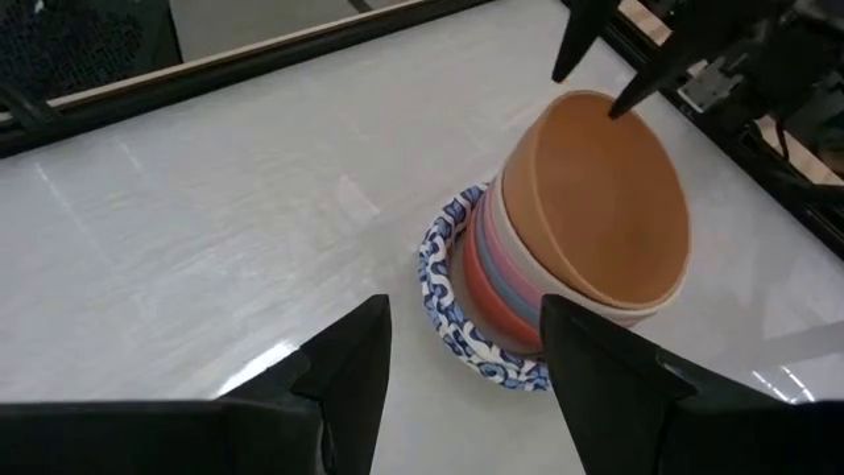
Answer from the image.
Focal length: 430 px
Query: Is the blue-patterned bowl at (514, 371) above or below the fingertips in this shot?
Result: below
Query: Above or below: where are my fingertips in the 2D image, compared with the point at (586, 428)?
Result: above
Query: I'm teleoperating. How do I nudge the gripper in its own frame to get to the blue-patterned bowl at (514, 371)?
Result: right: 4.5 centimetres, down: 11.1 centimetres and forward: 12.5 centimetres
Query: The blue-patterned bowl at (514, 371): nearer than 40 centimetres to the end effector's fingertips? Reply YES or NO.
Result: YES
